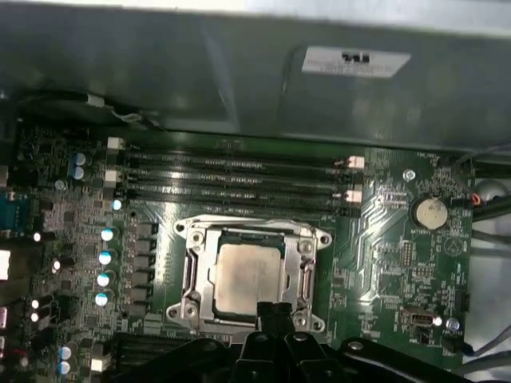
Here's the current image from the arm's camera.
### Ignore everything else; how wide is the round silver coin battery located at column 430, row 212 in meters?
0.021

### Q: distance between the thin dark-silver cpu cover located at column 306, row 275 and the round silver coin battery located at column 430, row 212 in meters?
0.088

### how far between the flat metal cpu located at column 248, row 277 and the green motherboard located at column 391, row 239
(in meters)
0.096

